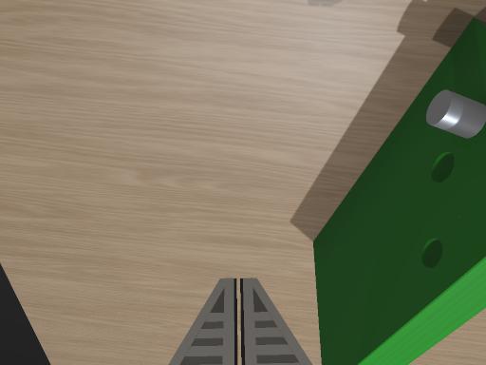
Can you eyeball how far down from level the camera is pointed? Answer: 50 degrees
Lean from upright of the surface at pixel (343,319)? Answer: 0 degrees
